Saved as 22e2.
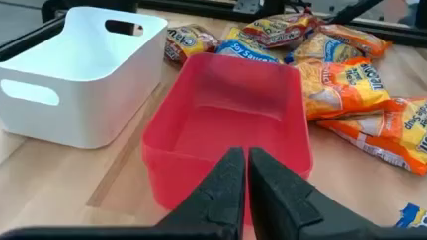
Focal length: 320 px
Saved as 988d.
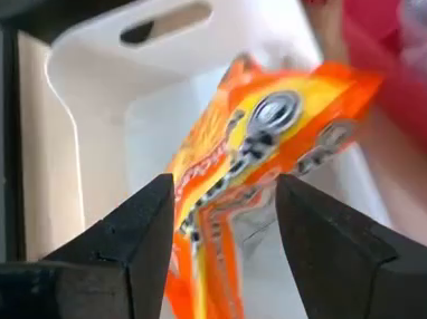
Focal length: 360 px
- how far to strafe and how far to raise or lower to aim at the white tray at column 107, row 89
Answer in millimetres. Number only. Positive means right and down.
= -64, +0
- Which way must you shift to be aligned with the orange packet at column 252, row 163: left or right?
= right
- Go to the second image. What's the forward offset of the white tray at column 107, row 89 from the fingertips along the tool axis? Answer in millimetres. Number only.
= 121
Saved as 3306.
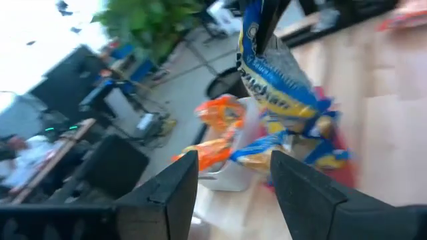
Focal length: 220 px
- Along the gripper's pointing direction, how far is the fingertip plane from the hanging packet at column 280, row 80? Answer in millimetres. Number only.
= 114
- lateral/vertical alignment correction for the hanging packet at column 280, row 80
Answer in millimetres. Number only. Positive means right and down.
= +52, -22
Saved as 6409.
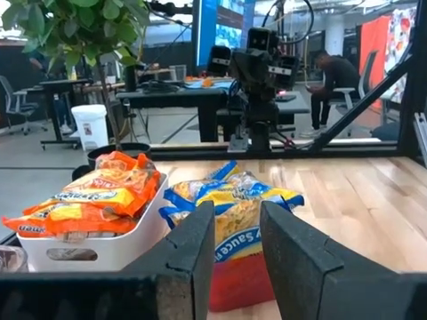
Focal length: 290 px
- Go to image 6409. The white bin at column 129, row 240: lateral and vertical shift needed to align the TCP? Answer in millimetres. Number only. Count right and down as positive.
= -99, +129
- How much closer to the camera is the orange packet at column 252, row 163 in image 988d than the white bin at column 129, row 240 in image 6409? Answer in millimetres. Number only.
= 181
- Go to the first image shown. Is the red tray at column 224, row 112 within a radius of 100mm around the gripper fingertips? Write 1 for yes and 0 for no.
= 0
